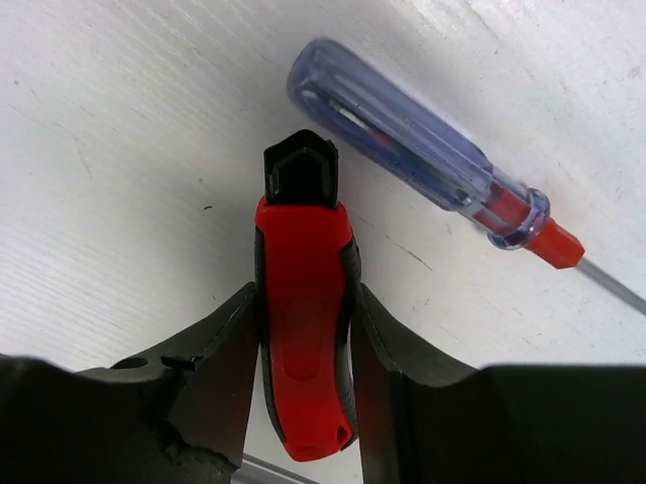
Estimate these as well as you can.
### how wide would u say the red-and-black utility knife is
It measures about 3.0 centimeters.

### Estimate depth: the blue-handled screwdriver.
10.1 centimeters or so.

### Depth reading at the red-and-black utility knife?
12.1 centimeters, roughly.

